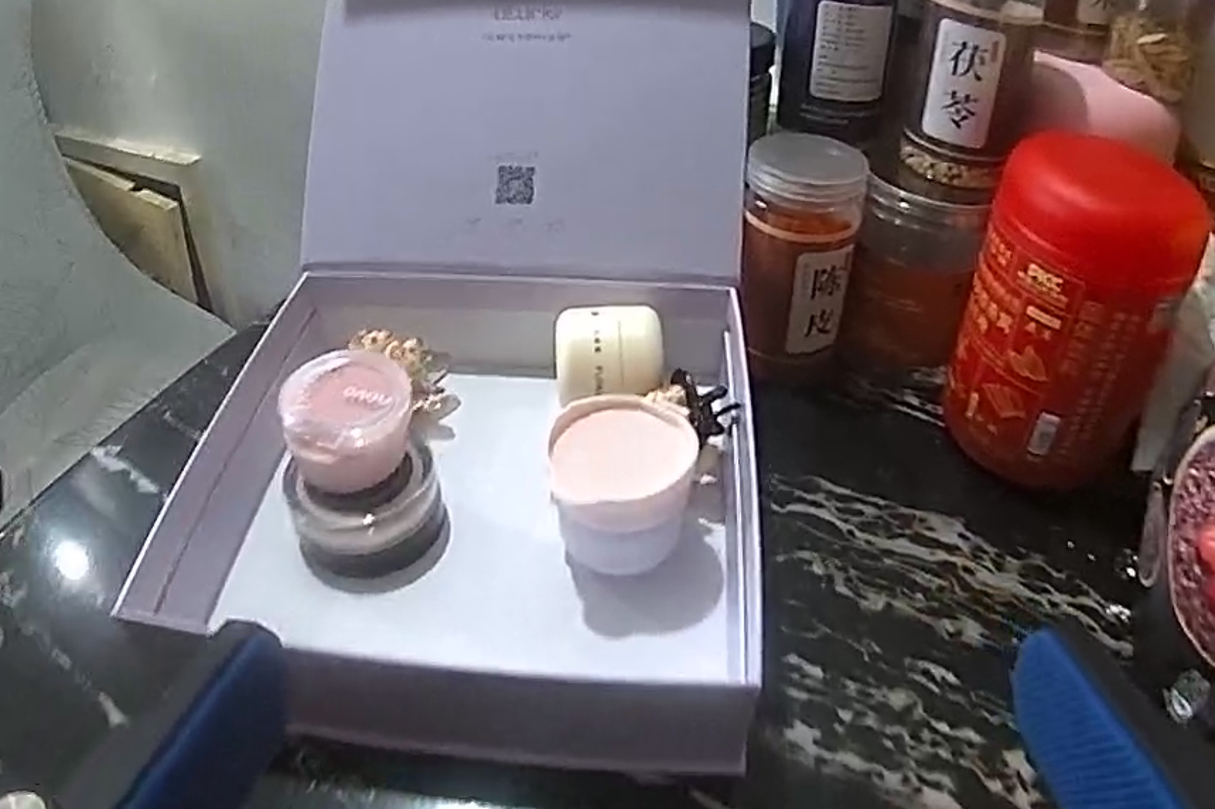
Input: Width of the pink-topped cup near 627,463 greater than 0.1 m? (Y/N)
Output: N
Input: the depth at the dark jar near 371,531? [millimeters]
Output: 329
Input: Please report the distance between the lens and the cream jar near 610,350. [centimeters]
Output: 38.8
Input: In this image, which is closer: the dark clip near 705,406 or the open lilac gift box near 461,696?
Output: open lilac gift box
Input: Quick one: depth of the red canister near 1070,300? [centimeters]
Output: 33.1
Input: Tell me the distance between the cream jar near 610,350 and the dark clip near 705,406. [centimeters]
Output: 5.2
